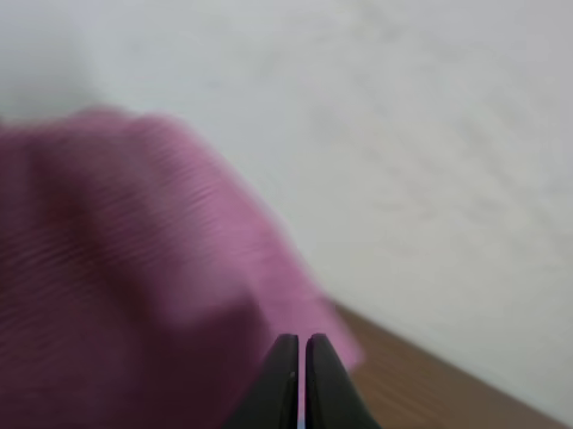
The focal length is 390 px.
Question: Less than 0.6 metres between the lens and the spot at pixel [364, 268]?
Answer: yep

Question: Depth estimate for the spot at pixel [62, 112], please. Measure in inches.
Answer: roughly 8.5 inches

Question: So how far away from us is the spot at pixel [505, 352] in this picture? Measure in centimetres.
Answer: roughly 42.7 centimetres

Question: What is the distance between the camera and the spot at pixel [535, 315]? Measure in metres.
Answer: roughly 0.372 metres

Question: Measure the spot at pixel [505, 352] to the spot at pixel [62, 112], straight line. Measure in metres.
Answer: roughly 0.476 metres

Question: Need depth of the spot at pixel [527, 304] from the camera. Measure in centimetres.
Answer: roughly 35.8 centimetres

